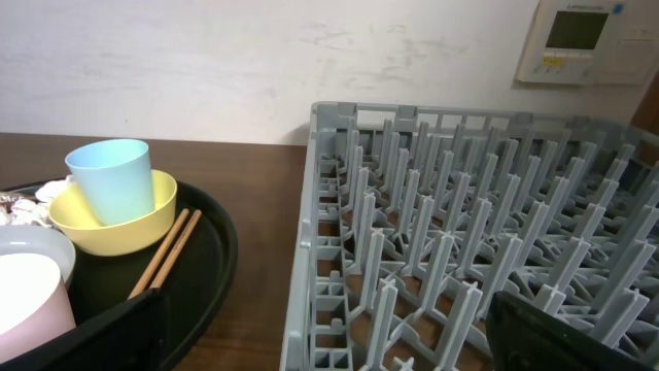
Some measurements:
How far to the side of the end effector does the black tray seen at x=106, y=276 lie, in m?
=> left 0.214
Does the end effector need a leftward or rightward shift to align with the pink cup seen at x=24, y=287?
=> left
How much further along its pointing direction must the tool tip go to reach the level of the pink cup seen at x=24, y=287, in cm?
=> 15.8
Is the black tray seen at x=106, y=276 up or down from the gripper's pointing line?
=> down
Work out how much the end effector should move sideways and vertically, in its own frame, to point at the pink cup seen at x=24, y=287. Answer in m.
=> left 0.272, down 0.136
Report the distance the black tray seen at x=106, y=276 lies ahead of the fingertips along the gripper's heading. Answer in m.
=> 0.181
